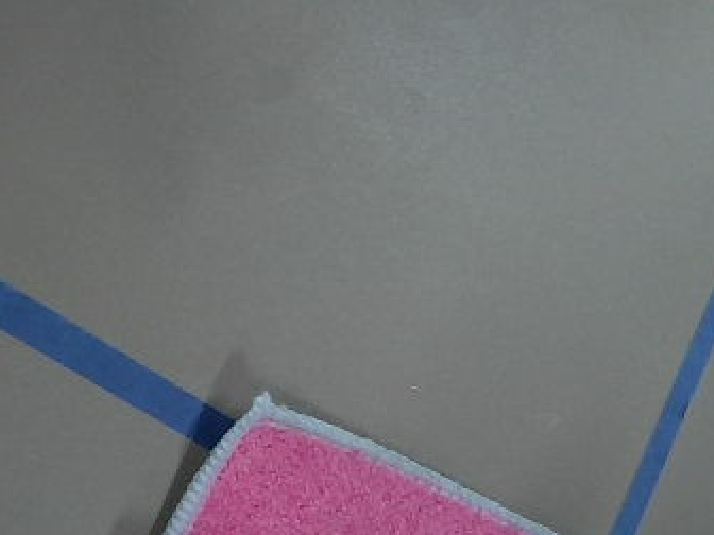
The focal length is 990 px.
Operator: From this vantage point, how far off is the point at column 304, row 187?
Robot: 26.9 cm
Operator: how far away is the point at column 419, row 342 from the camera in this shot
Robot: 29.0 cm
Operator: depth of the point at column 661, row 402
Robot: 33.7 cm
Operator: Which is closest to the camera between the point at column 464, row 37 and the point at column 198, row 194?
Robot: The point at column 198, row 194
Operator: Estimate the camera's range to the point at column 602, row 502.
Robot: 32.7 cm
